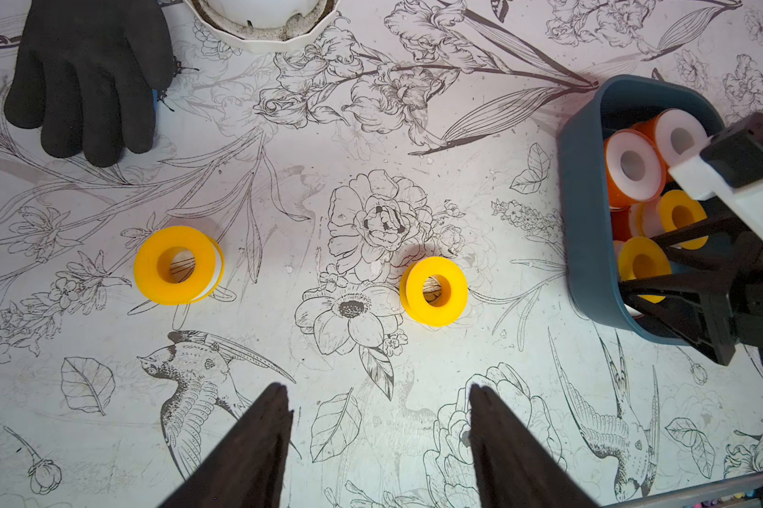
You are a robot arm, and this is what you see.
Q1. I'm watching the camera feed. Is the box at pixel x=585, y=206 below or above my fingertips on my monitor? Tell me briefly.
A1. The box at pixel x=585, y=206 appears above the fingertips in the image.

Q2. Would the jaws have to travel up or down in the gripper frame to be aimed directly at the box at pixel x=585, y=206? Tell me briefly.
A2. It's down in the gripper's frame.

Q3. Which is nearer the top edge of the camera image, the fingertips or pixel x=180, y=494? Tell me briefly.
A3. The fingertips are closer to the top edge than pixel x=180, y=494.

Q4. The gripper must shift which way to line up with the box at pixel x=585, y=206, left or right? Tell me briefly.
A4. Pretty sure it's right.

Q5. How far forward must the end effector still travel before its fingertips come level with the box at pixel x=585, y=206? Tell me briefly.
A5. Estimated 218 mm.

